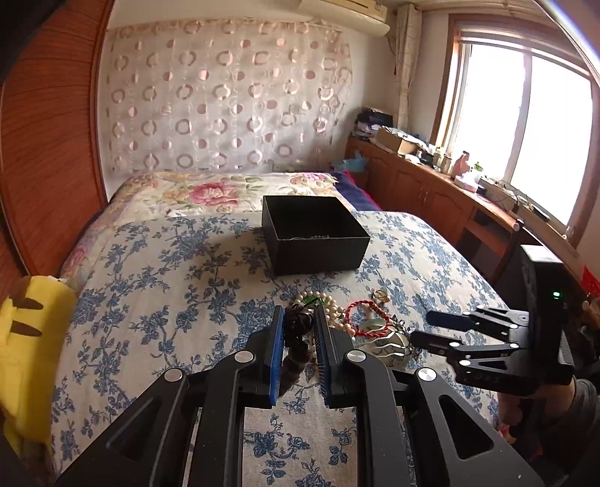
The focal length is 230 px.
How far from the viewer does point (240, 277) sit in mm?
288

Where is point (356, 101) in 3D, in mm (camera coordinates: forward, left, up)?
(1914, -579, 1555)

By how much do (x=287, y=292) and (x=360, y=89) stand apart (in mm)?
2401

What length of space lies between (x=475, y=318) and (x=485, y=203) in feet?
4.36

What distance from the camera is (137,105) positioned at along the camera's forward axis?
1285mm

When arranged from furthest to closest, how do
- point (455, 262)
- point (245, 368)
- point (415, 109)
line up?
point (415, 109), point (455, 262), point (245, 368)

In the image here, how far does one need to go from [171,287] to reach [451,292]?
0.41 meters

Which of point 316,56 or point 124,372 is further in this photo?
point 316,56

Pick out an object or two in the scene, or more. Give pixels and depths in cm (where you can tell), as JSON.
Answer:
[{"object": "brown wooden bead bracelet", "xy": [296, 344]}, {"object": "wooden cabinet", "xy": [431, 187], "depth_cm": 135.2}, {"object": "yellow plush toy", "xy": [26, 337]}, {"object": "pale bangle", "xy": [390, 348]}]

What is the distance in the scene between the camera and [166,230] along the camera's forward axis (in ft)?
1.13

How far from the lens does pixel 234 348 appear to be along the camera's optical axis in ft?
0.68

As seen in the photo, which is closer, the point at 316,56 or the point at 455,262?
the point at 455,262

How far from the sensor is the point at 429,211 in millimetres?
1397

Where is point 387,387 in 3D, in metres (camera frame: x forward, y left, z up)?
(0.062, -0.028, -0.043)

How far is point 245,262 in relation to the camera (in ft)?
1.02

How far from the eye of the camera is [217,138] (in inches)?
69.64

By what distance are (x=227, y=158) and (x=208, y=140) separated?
249 mm

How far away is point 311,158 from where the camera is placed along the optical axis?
214.7 cm
